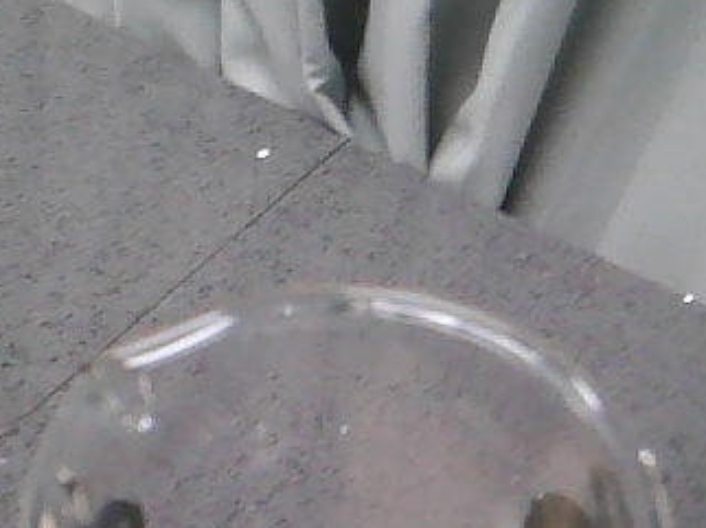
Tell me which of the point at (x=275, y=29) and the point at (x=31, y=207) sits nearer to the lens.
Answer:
the point at (x=31, y=207)
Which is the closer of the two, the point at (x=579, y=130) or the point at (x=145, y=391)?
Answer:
the point at (x=145, y=391)
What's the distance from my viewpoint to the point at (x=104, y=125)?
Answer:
about 0.508 m
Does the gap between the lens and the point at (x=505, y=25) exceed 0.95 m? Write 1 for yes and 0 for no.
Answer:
0
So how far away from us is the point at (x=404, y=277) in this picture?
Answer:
about 0.472 m
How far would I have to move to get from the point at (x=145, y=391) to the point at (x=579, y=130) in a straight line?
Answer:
about 0.461 m
